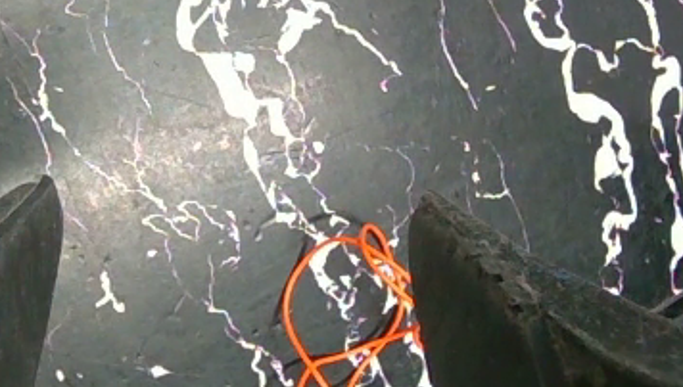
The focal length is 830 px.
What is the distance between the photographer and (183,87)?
27.9 cm

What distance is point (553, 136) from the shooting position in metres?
0.36

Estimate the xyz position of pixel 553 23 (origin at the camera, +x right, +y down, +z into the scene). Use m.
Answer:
(0.087, -0.071, 0.351)

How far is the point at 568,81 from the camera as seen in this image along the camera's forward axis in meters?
0.36

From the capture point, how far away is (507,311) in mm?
96

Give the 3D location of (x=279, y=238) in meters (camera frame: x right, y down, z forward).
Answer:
(-0.024, 0.016, 0.308)

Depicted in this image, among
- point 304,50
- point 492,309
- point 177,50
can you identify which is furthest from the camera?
point 304,50

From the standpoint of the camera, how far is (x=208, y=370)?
0.30 metres

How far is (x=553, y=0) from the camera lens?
0.35 meters

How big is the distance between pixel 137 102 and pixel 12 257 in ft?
0.54

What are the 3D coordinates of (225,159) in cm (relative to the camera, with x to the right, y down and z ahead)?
(-4.2, -1.2, 29.2)

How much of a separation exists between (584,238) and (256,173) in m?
0.16

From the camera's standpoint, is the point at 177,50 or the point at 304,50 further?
the point at 304,50

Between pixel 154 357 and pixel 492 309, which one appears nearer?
pixel 492 309

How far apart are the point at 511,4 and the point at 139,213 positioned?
0.17 m

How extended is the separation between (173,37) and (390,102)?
3.54 inches

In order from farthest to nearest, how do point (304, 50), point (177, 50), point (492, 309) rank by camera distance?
point (304, 50), point (177, 50), point (492, 309)

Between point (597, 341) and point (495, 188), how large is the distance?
27.5cm

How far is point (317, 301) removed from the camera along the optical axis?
1.054 ft

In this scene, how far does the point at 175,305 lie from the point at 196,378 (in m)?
0.03

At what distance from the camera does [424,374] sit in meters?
0.35

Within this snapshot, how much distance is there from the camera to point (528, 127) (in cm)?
35.5
